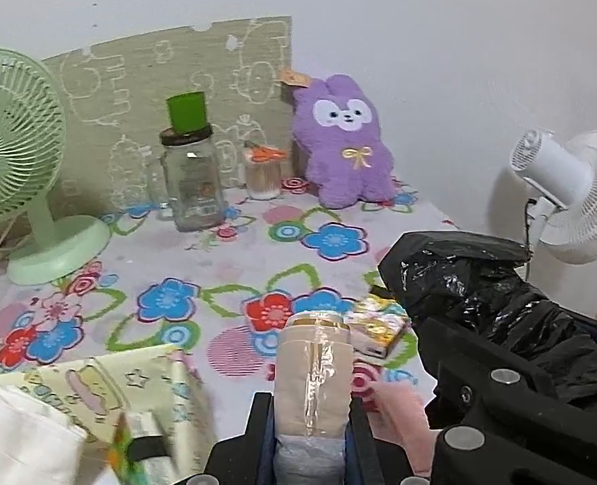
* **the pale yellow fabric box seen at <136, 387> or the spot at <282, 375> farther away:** pale yellow fabric box seen at <136, 387>
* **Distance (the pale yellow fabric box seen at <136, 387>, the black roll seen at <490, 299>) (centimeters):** 21.8
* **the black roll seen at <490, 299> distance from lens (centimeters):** 12.0
